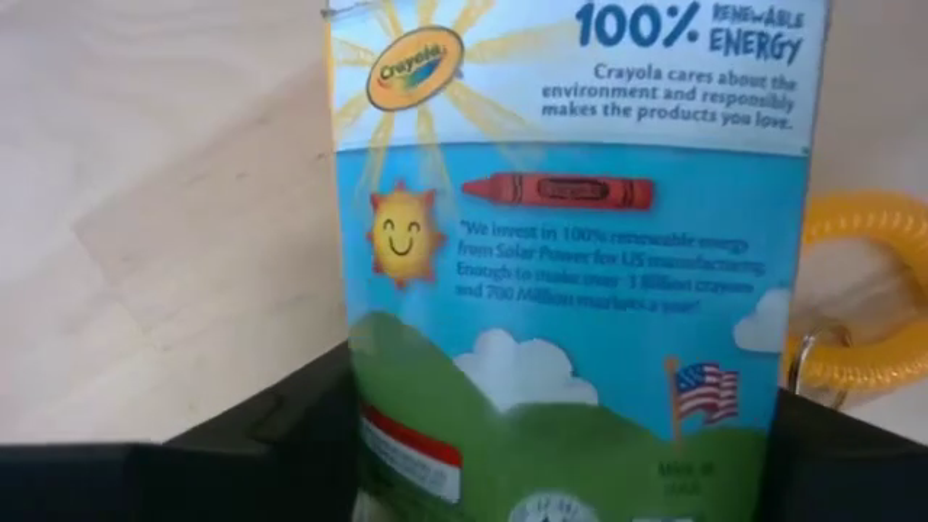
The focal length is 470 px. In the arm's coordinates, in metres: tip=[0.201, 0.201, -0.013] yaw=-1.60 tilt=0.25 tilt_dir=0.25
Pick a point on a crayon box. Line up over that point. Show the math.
Crayon box: at (566, 276)
Spot straight below the gripper: (510, 347)
Offset right in the picture ≈ 0.006 m
Offset up in the picture ≈ 0.023 m
Picture right, in the arm's axes = (cos(yaw), sin(yaw)) = (cos(-1.60), sin(-1.60)) = (-0.029, -1.000)
Picture up, in the arm's axes = (-sin(yaw), cos(yaw)) = (1.000, -0.029)
Move = offset right × picture right + offset up × picture up = 0.006 × (-0.029, -1.000) + 0.023 × (1.000, -0.029) = (0.023, -0.007) m
New position = tip + move = (0.201, 0.201) + (0.023, -0.007) = (0.224, 0.194) m
Length of the move = √(0.023² + (-0.007)²) = 0.024 m
Lined up before the move (within 0.02 m)? 0.024 ≥ 0.02, so no
